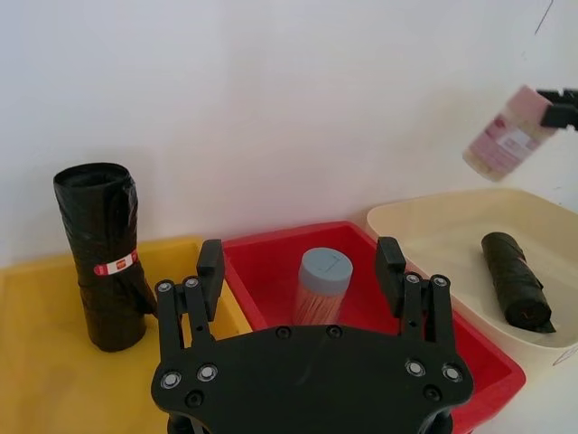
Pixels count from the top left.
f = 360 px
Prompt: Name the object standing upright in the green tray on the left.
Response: The tray is yellow; it holds a black roll.

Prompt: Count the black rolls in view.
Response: There are two black rolls.

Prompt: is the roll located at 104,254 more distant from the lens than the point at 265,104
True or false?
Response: False.

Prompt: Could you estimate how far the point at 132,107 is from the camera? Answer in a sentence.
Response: Seen from the camera, the point at 132,107 lies at a depth of 281 millimetres.

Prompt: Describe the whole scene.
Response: A black gripper reaches toward a red tray holding a container with a grayish-blue lid, with a yellow tray to its left and a cream-colored bin to its right. Black rolls rest in the yellow tray and the cream bin. At the upper right, another black gripper holds a pinkish container in front of a plain white wall.

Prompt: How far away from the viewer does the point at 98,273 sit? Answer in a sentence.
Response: The point at 98,273 lies at roughly 290 millimetres from the camera.

